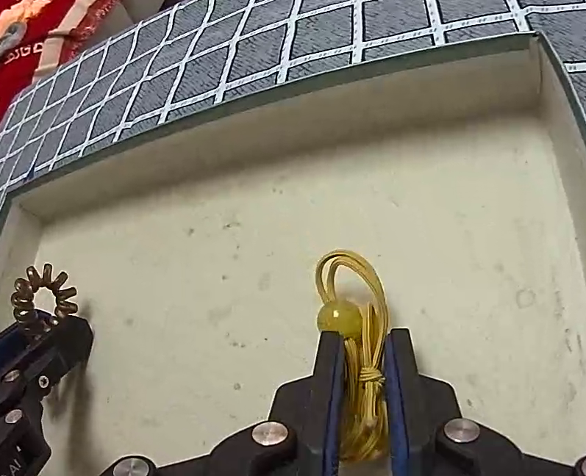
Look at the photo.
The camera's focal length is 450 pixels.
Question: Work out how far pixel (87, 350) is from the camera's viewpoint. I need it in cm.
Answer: Approximately 18.5 cm.

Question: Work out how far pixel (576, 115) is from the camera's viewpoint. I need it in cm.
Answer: Approximately 10.5 cm.

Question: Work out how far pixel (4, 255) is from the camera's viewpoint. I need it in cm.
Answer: Approximately 23.2 cm.

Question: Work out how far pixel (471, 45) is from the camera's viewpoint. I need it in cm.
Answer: Approximately 13.0 cm.

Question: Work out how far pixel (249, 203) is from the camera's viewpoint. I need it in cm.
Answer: Approximately 18.2 cm.

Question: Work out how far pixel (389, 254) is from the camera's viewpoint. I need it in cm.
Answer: Approximately 14.5 cm.

